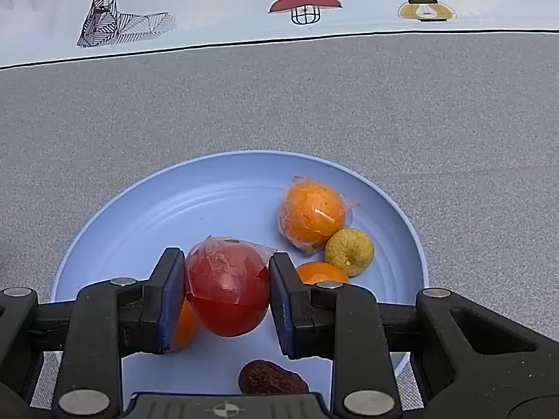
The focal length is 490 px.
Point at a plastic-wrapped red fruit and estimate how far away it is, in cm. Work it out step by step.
Location: (226, 271)
Edge pixels: (228, 238), (228, 336)
Size in pixels = 336 - 238 = 98 px
Physical size ≈ 2.8 cm
Depth = focal length × physical size / size in pixels = 490 × 2.8 / 98 = 14.0 cm
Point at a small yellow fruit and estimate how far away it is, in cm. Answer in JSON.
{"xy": [348, 251], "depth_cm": 24.8}
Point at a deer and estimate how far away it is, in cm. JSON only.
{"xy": [108, 26], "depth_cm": 57.9}
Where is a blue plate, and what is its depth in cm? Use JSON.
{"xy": [226, 195], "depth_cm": 31.9}
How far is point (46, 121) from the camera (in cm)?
44.8
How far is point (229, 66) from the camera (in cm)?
47.1
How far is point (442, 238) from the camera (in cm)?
26.8
